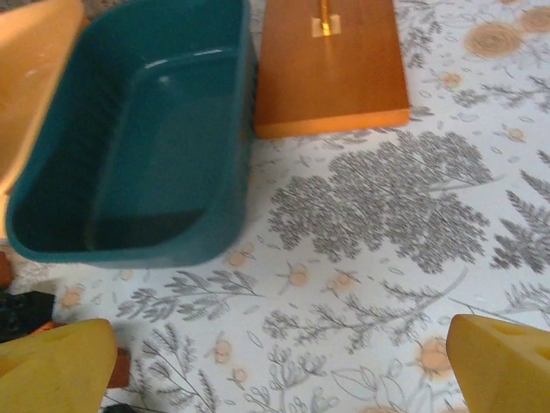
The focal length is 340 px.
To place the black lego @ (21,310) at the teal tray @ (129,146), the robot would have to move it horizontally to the right in the image.
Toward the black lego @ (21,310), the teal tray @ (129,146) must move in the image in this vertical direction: down.
